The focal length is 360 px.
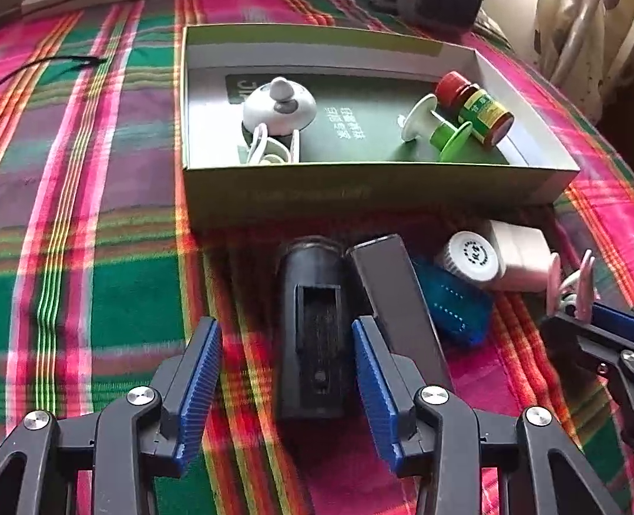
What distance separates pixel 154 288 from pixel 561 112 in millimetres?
456

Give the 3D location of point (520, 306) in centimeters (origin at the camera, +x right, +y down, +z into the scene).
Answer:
(10.5, 2.6, 16.4)

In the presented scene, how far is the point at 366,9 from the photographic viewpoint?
0.382 metres

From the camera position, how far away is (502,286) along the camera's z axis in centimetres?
15.9

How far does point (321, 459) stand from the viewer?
0.361 ft

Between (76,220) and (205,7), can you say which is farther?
(205,7)

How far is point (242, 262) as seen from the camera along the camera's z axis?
0.478ft

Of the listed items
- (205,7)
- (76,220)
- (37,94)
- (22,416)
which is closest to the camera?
(22,416)

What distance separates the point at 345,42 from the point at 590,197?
24.0cm

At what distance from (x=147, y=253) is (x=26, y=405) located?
0.081m

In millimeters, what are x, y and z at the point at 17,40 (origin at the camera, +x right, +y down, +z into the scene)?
(-306, -222, 226)

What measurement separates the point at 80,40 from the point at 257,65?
18.1 cm

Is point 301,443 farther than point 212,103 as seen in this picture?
No

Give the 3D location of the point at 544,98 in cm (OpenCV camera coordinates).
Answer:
(28.4, -18.6, 34.8)

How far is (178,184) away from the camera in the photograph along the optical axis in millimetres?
160

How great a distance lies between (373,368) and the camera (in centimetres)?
9.3

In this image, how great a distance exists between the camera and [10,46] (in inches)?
8.60

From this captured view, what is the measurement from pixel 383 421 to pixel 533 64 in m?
0.692

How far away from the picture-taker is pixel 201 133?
181mm

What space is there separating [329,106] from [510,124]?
0.130 meters

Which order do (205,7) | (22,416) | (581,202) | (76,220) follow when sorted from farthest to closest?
(205,7) → (581,202) → (76,220) → (22,416)

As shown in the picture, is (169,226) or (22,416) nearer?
(22,416)

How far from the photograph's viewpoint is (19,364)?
99 millimetres
